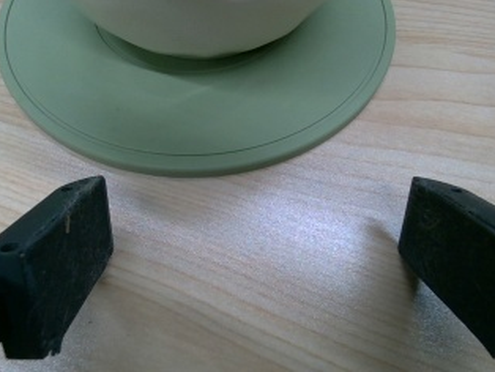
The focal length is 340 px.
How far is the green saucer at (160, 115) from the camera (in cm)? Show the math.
True size: about 13.3 cm
Edges: (7, 85), (377, 85)
Apparent size = 377 - 7 = 370 px
Distance from the camera = focal length * true size / apparent size = 340 * 13.3 / 370 = 12.2 cm
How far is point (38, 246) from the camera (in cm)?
6.0
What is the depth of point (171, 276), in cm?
9.6
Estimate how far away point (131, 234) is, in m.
0.10
